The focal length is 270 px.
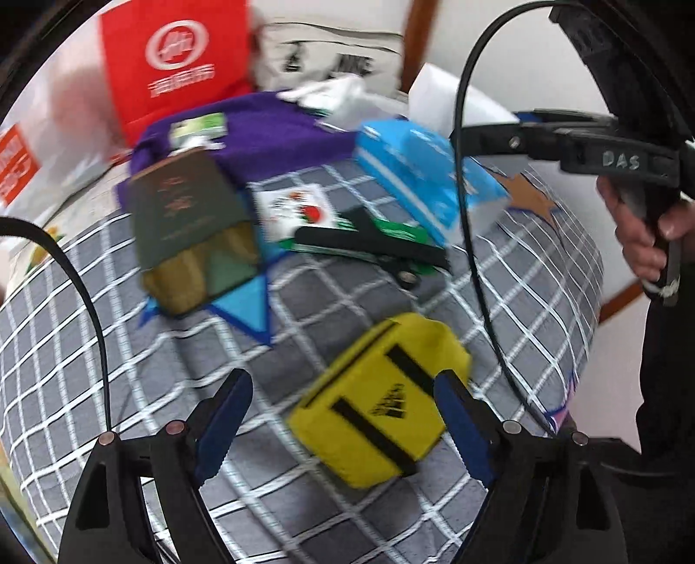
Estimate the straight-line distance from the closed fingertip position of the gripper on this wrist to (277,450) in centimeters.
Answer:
6.4

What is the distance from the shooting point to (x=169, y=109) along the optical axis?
10.35 inches

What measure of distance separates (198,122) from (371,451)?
15.86 inches

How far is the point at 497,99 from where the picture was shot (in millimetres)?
436

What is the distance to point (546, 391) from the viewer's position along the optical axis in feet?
0.570

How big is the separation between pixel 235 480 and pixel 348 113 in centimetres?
42.0

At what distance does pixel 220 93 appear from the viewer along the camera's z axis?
11.45 inches

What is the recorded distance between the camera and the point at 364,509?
122 millimetres

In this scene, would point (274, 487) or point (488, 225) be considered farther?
point (488, 225)

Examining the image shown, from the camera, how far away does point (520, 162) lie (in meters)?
0.105

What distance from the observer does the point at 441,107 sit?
0.351ft

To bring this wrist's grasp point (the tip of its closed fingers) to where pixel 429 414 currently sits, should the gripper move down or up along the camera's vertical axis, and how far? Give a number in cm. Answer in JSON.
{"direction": "down", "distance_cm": 3.2}

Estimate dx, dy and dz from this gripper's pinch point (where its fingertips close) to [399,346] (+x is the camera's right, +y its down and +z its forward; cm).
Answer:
(3.4, -0.8, 2.5)

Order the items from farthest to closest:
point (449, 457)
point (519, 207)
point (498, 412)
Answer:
point (519, 207) > point (498, 412) > point (449, 457)

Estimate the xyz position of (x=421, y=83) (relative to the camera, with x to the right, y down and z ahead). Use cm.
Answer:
(4.4, -12.3, 10.8)

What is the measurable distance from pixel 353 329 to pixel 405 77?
2.636ft

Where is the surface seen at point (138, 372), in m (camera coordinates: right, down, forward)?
(-0.141, 0.049, 0.140)

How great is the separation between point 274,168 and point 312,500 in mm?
284

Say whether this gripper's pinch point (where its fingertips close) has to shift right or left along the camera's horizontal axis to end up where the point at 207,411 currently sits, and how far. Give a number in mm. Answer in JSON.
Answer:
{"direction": "left", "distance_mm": 45}

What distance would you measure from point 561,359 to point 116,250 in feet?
1.428

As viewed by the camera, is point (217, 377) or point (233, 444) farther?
point (217, 377)

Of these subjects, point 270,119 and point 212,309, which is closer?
point 212,309

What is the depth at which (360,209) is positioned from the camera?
238 mm

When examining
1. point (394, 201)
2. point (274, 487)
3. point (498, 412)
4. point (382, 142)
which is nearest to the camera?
point (274, 487)

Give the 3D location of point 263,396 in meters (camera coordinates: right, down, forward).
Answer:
(-0.049, 0.057, 0.150)

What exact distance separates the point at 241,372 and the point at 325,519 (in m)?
0.104

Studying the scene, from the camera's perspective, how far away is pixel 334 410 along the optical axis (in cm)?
13.6
